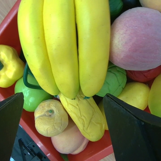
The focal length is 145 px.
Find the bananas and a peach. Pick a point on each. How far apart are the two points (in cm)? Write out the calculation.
Bananas: pixel (62, 43), depth: about 15.9 cm
Peach: pixel (141, 38), depth: about 14.8 cm
Gap in the image plane: about 8.1 cm
Depth gap = 15.9 - 14.8 = 1.1 cm
Distance = sqrt(gap in the image plane^2 + depth gap^2) = sqrt(8.1^2 + 1.1^2) = 8.2 cm
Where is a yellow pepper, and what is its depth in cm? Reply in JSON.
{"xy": [0, 65], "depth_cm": 25.3}
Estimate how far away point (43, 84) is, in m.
0.20
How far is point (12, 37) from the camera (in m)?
0.28
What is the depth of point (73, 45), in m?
0.16
